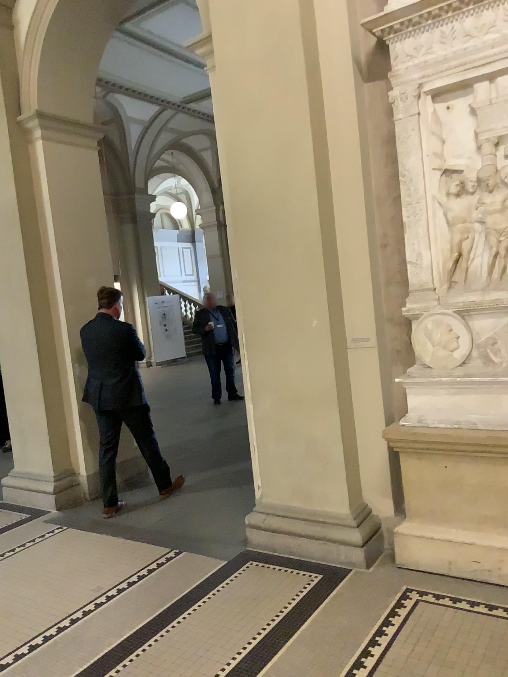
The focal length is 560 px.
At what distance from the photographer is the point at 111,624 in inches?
109

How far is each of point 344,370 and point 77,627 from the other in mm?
1924

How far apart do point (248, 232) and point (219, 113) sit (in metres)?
0.73

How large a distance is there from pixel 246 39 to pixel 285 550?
2.98m

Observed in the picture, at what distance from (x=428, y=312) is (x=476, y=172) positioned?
0.74 meters

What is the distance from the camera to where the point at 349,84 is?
3.13 m

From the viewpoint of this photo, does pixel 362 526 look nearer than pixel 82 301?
Yes

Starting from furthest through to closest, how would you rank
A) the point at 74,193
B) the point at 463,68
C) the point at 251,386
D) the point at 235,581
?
the point at 74,193
the point at 251,386
the point at 235,581
the point at 463,68

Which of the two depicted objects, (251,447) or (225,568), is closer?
(225,568)

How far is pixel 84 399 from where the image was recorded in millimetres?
4480

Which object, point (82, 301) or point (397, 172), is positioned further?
point (82, 301)

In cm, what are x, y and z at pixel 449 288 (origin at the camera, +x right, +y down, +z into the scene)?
(102, -25, 295)

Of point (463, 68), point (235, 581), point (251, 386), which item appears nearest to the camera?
point (463, 68)

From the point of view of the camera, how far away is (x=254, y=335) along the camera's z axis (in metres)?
3.43

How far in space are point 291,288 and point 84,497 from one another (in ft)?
9.00

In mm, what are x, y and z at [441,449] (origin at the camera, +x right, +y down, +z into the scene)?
(968, 586, 2922)

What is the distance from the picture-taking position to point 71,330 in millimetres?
4762

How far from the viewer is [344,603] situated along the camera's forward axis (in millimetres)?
2730

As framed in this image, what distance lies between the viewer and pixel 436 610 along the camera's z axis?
2.59m

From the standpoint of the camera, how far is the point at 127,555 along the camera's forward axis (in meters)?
3.54

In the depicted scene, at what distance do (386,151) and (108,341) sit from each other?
241 cm

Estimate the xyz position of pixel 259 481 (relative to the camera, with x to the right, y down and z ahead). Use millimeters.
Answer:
(27, 908, 3535)

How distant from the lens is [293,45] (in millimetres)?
3086
